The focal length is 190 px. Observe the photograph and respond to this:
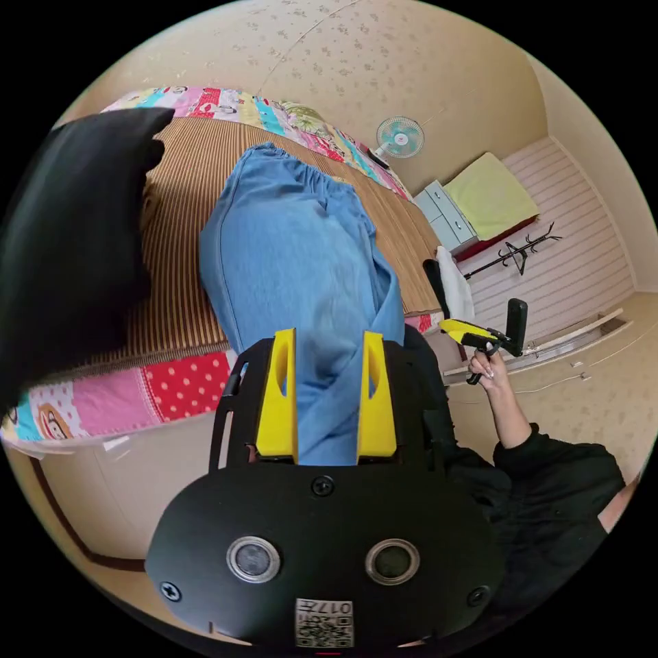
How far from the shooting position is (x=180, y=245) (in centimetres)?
24.4

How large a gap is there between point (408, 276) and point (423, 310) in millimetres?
149

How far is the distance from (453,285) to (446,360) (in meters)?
1.969

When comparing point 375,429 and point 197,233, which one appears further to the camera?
point 197,233

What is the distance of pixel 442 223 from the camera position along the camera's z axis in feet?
6.599

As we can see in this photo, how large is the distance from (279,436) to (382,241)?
0.773 meters

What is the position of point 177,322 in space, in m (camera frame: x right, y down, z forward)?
(-0.217, -0.019, 0.216)

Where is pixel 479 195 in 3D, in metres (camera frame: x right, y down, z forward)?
(1.869, -1.800, 1.616)

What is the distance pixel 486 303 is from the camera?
227.5 cm

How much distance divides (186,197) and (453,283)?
1.066 metres

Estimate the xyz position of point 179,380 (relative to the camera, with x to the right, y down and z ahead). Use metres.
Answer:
(-0.206, 0.060, 0.207)

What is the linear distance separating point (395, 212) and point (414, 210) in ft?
1.439

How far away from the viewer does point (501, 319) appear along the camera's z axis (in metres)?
2.118

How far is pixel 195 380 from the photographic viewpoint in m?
0.223

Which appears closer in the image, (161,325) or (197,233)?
(161,325)

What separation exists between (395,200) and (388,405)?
4.559 feet

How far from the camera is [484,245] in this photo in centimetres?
195.9

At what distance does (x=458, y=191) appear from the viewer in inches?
70.92

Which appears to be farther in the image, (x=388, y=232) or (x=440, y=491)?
(x=388, y=232)

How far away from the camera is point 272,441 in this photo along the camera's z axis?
6.3cm

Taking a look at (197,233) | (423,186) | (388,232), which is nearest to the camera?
(197,233)

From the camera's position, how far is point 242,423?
67 millimetres

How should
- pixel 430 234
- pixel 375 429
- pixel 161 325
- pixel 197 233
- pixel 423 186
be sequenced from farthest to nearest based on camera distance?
pixel 423 186, pixel 430 234, pixel 197 233, pixel 161 325, pixel 375 429
